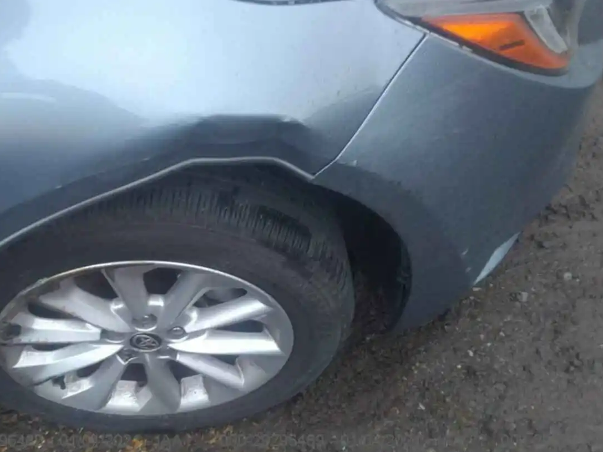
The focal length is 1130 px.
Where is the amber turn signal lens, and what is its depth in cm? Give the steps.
Pixel: (502, 38)
Edge pixels: (425, 16), (567, 60)
Size in pixels = √((567 − 425)² + (60 − 16)²) = 149 px
Actual size ≈ 19.1 cm
Distance = focal length × actual size ÷ size in pixels = 1130 × 19.1 ÷ 149 = 144.9 cm
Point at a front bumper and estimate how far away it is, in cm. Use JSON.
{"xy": [472, 151], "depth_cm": 149.3}
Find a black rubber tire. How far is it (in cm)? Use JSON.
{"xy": [175, 234], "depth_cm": 148.9}
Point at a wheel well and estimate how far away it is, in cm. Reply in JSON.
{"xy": [354, 222], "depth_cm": 170.9}
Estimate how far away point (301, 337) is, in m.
1.681
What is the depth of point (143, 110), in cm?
133.9
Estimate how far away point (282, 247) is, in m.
1.537
